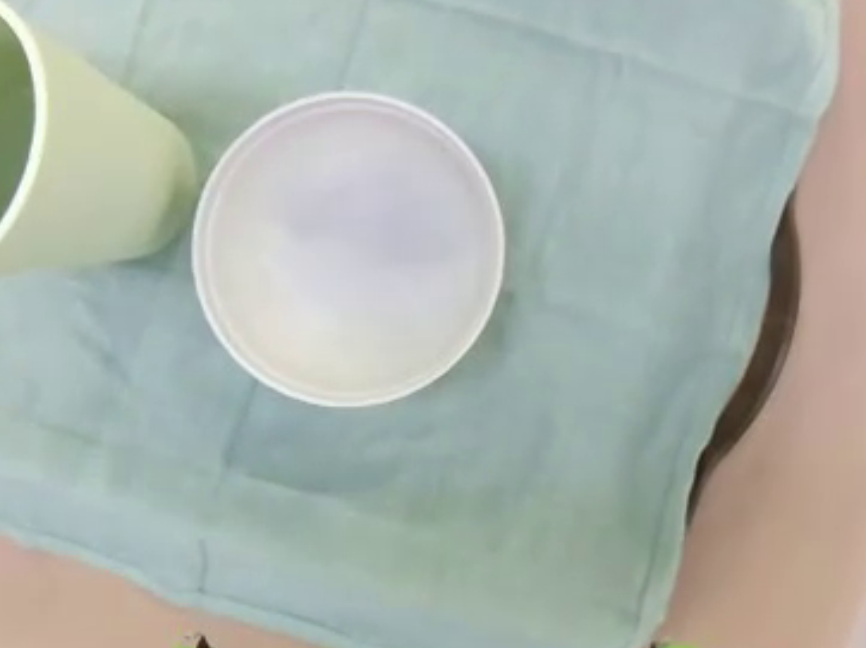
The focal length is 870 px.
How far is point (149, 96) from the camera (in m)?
0.347
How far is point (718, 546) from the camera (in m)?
0.374
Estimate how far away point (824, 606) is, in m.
0.376
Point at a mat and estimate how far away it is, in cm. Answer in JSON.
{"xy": [604, 46], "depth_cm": 32.6}
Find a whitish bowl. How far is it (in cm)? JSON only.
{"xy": [345, 247], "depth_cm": 34.9}
